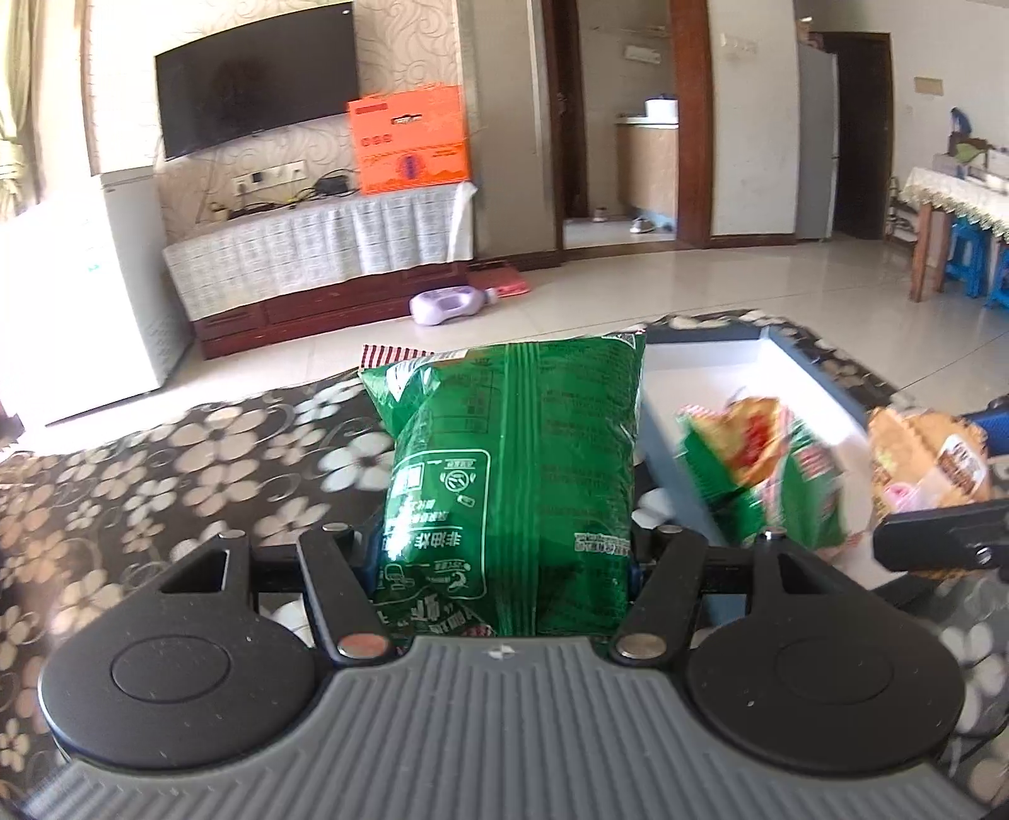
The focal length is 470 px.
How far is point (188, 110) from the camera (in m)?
1.391
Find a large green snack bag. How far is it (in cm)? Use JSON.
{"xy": [511, 467], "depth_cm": 11.0}
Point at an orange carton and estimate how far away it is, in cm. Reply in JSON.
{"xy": [410, 138], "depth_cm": 148.3}
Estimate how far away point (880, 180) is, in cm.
274.8
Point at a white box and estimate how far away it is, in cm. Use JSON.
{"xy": [713, 378], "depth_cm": 40.4}
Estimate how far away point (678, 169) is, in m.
2.477
